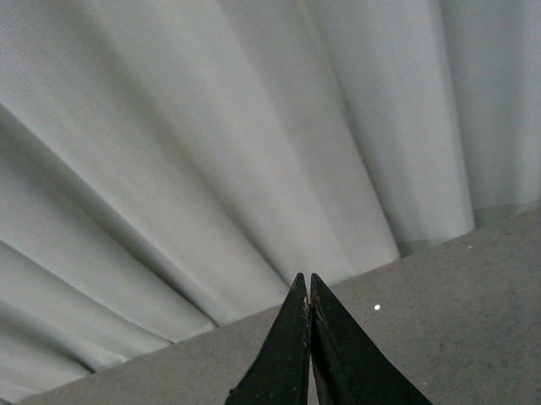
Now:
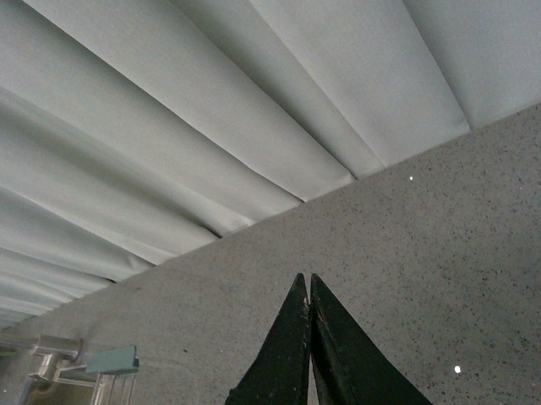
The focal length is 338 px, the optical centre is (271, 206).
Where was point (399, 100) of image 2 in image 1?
[238, 280]
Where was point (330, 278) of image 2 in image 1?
out of view
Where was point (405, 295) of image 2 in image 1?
out of view
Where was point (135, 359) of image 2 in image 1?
out of view
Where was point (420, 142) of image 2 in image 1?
[259, 304]
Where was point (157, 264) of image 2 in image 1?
[13, 403]
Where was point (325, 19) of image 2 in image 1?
[181, 237]
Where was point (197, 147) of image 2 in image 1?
[79, 300]
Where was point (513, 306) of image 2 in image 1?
out of view
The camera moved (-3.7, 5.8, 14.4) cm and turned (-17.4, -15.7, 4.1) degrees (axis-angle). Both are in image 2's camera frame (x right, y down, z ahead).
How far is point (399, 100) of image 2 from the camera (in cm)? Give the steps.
Match in image 1: (238, 280)
Lens distortion: small
With the camera's turn undone = (238, 280) rotated by (17.4, 15.7, -4.1) degrees = (333, 175)
Parallax in y = 175 - 100 = 75 px
Pixels from centre = 175 - 206 = -31 px
Depth = (focal length · move down - pixels from centre · move ahead) / parallax = (338 · 5.8 - (-31) · 14.4) / 75 = (1960.4 - (-446.4)) / 75 = 2406.8 / 75 = 32.1 cm
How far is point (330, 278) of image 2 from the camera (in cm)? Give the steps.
Match in image 1: out of view, so can't triangulate
Depth ≈ 39.6 cm
